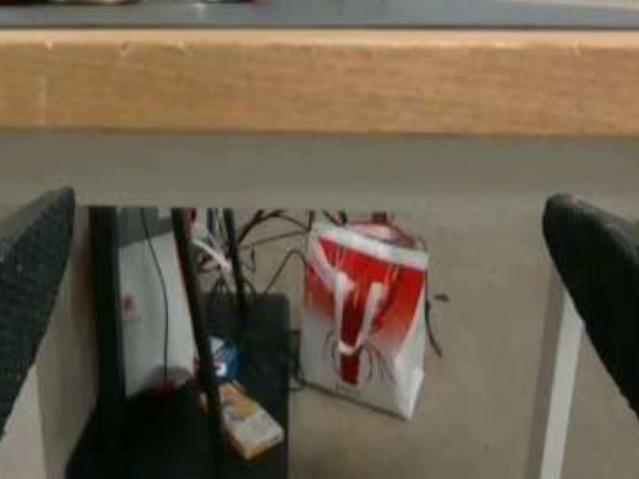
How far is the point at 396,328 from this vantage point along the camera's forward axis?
138.2 centimetres

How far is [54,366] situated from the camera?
1.04 metres

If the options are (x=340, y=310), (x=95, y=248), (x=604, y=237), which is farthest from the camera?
(x=340, y=310)

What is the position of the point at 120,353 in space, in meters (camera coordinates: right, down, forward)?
(-0.393, 0.171, 1.105)

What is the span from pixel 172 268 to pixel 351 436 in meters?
0.52

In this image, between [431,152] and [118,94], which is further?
[431,152]

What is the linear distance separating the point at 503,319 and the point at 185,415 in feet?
3.57

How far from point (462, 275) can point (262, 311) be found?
86.4 cm

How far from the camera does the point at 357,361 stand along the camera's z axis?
1431 millimetres

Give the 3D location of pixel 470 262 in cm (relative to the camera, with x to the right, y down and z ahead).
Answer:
(57.1, 6.6, 228.9)

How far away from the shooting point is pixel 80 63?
6.58 inches

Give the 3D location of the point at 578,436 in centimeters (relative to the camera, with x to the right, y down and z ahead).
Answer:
(59.9, 34.3, 143.7)

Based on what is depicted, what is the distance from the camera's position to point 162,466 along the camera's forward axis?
44.31 inches

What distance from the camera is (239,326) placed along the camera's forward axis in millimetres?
1562

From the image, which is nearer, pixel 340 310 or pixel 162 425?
pixel 162 425

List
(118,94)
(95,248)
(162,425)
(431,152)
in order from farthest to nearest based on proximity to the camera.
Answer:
1. (162,425)
2. (95,248)
3. (431,152)
4. (118,94)

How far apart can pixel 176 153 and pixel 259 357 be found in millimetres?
1221

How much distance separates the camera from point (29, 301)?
96mm

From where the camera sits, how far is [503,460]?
1.35 metres

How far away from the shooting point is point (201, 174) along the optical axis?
0.871 ft

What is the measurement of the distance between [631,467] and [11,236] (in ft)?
4.95

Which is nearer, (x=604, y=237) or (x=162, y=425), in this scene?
(x=604, y=237)

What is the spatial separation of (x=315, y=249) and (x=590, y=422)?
73.2 cm
